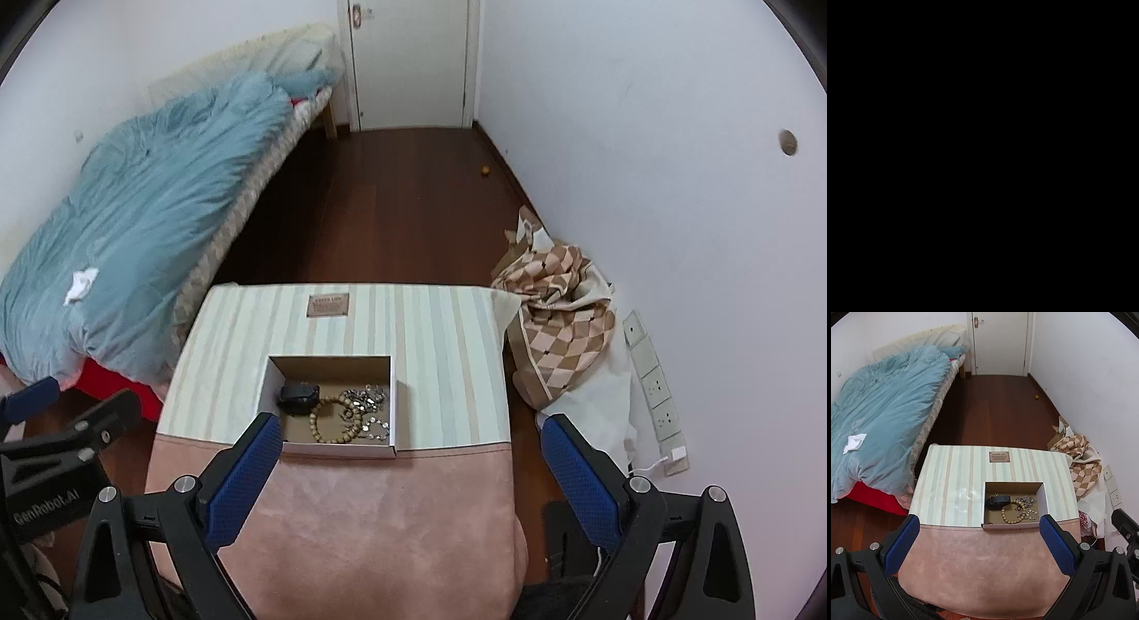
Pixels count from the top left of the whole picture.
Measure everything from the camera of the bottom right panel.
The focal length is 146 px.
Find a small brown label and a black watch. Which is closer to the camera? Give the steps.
Small brown label: pixel (999, 456), depth ~ 53.5 cm
Black watch: pixel (999, 501), depth ~ 39.2 cm
Comparison: 39.2 < 53.5
Closer: black watch
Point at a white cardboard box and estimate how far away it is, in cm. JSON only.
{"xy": [1011, 526], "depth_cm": 36.8}
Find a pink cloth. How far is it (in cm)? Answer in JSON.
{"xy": [982, 568], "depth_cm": 34.0}
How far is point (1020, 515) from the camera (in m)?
0.416
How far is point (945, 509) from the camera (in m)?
0.437
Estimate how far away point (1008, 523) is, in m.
0.402
